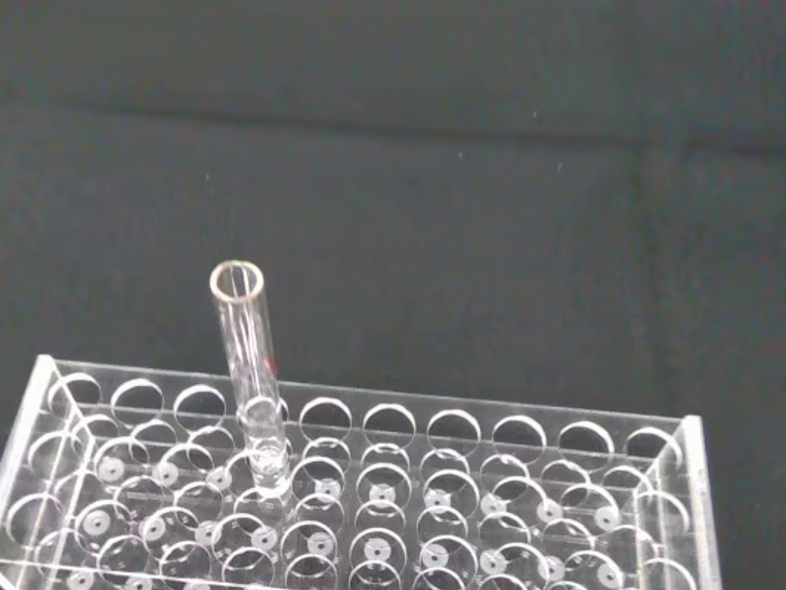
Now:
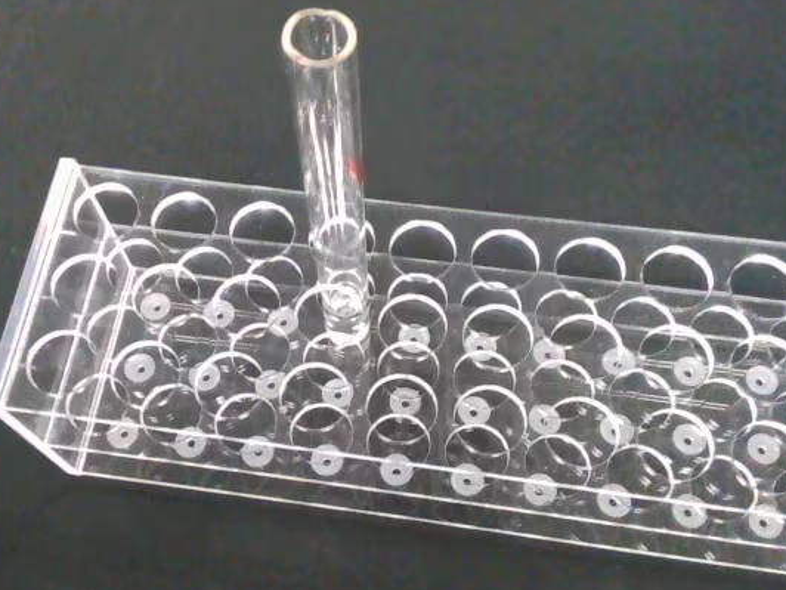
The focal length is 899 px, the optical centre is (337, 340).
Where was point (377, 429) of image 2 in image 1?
[293, 567]
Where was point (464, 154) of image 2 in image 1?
[368, 337]
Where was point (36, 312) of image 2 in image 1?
[15, 479]
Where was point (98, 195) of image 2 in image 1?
[68, 384]
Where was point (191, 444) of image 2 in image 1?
[139, 587]
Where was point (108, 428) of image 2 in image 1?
[69, 574]
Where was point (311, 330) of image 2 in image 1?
[241, 486]
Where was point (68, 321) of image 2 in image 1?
[39, 486]
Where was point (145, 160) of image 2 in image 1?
[105, 346]
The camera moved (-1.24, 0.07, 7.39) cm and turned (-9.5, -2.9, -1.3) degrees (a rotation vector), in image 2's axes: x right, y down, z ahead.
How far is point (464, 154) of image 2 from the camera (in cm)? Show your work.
Same point in image 1: (368, 337)
Lens distortion: small
With the camera's turn undone = (368, 337) rotated by (9.5, 2.9, 1.3) degrees = (416, 187)
Disparity in x = 416 - 464 = -48 px
Pixels from centre = 416 - 337 = 79 px
Depth = (focal length * move right - pixels from centre * move ahead) / disparity = (899 * (-1.24) - 79 * 7.39) / (-48) = (-1114.76 - 583.81) / (-48) = -1698.57 / (-48) = 35.4 cm
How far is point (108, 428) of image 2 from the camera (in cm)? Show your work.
Same point in image 1: (69, 574)
Lens distortion: small
With the camera's turn undone = (69, 574) rotated by (9.5, 2.9, 1.3) degrees = (121, 413)
Disparity in y = 413 - 428 = -15 px
Pixels from centre = 413 - 340 = 73 px
Depth = (focal length * move down - pixels from centre * move ahead) / disparity = (899 * 0.07 - 73 * 7.39) / (-15) = (62.93 - 539.47) / (-15) = -476.54 / (-15) = 31.8 cm
